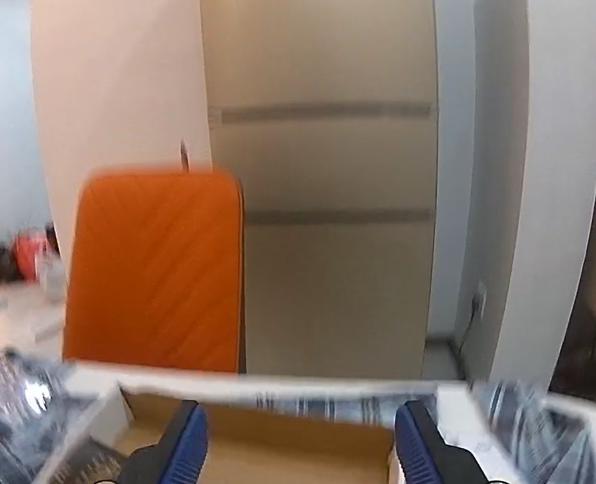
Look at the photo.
> From this vantage point, how far off is the spot at x=321, y=348 in centimetres? Return JSON.
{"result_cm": 110.5}
> Distance of the spot at x=351, y=343 from the lens in centimetres? Return JSON.
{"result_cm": 109.2}
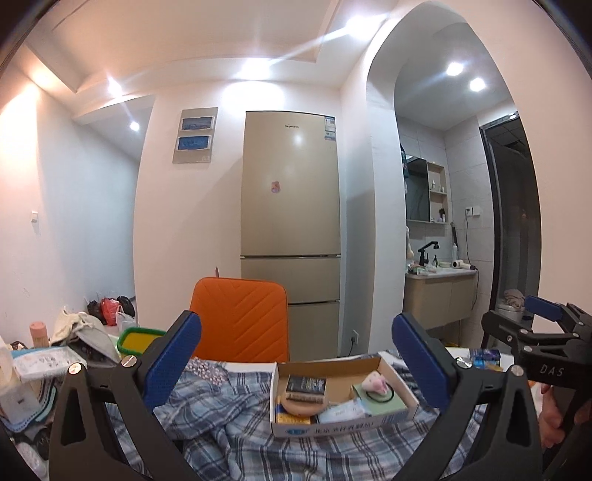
> From this vantage point, how far off is the spot at x=427, y=181 in centimetres? Return JSON.
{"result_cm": 176.9}
> Distance of the spot at x=224, y=67 from the lens in centimetres? Return JSON.
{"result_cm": 136.8}
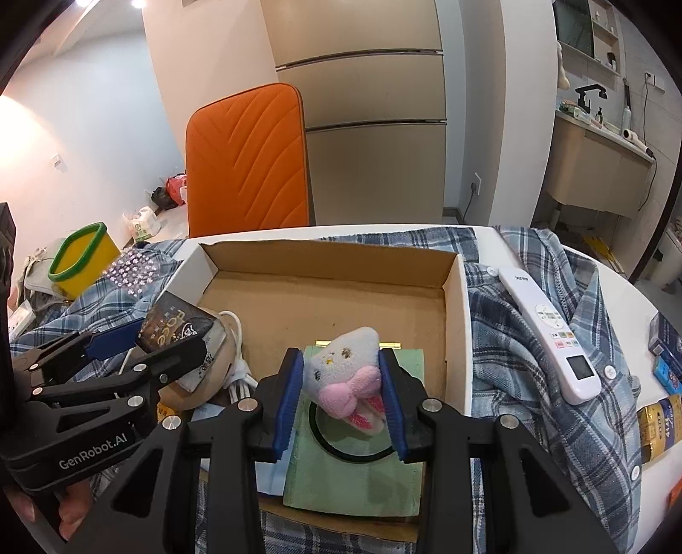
> From this vantage point, how far off is the spot at x=180, y=361 in centimetres? Return JSON.
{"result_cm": 12.0}
> Distance of the spot at x=125, y=339 from the lens in centimetres? Return JSON.
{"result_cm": 14.3}
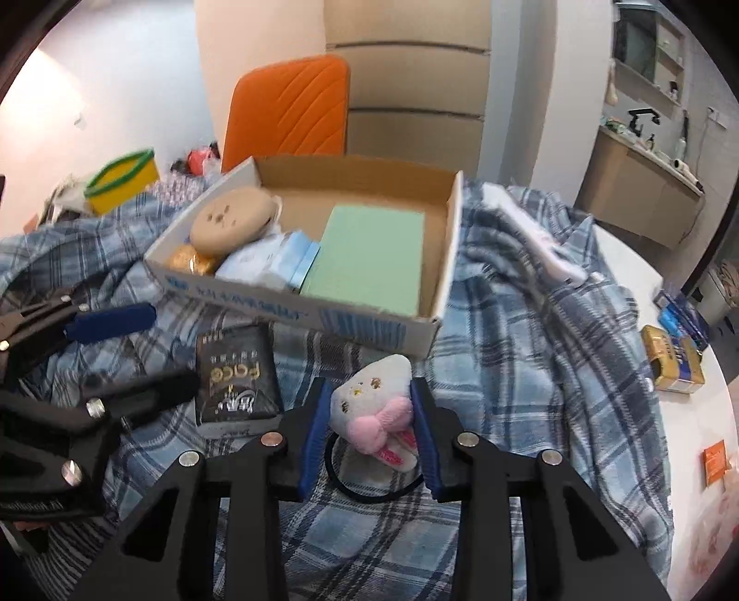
> From this vantage point, how far off is the spot at x=566, y=139 in centimetres? Return JSON.
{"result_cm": 71.9}
> Distance of the spot at x=479, y=275 from the lens in centimetres? Return JSON.
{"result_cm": 19.7}
